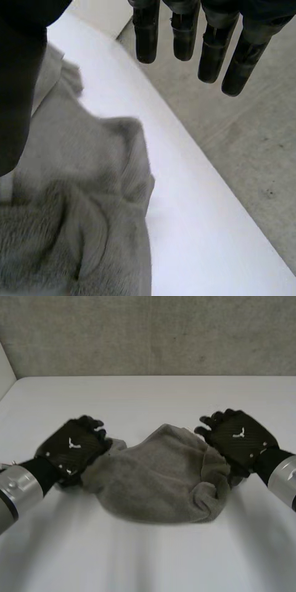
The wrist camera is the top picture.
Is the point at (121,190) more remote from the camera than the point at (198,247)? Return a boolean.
False
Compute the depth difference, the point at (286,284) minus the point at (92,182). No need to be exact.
24 cm.
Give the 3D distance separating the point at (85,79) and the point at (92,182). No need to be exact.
30 cm.
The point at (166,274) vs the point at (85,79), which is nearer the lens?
The point at (166,274).
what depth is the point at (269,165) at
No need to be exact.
63 cm.
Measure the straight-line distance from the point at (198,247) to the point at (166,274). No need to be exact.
10 cm.
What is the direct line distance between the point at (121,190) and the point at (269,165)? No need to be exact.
48 cm.
